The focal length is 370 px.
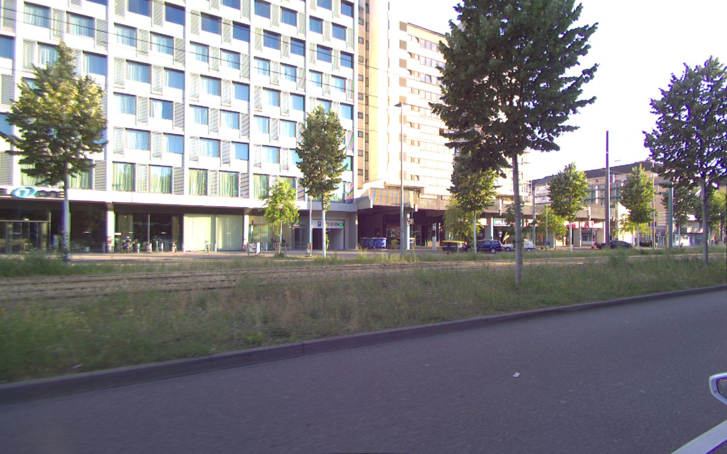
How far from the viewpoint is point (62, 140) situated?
523 inches

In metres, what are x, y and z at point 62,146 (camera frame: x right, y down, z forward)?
(-10.76, -2.82, 13.21)

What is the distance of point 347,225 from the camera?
43944 millimetres

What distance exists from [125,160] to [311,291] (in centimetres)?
3175

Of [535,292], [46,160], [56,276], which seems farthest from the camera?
[46,160]

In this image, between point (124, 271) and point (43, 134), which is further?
point (43, 134)

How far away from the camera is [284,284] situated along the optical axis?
8180mm

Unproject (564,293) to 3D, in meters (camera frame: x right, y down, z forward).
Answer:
(4.23, 1.30, 7.95)

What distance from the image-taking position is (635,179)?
107 feet

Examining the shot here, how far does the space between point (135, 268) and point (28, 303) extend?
7.36 metres

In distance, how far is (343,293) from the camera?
783 cm

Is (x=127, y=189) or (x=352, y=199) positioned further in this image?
(x=352, y=199)

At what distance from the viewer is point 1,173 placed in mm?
27667

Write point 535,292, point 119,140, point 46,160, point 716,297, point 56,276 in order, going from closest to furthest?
point 535,292, point 716,297, point 56,276, point 46,160, point 119,140

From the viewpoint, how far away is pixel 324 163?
1729 centimetres

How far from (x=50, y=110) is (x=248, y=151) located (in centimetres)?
2446

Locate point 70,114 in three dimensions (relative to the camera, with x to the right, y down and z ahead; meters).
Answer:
(-10.97, -4.10, 13.84)

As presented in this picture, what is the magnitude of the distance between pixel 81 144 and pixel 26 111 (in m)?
1.68

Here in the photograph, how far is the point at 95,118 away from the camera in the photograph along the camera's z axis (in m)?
13.5

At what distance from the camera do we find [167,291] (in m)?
7.20

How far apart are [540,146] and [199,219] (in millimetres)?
58052

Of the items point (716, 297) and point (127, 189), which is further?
point (127, 189)

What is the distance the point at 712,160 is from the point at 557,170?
15.4 meters
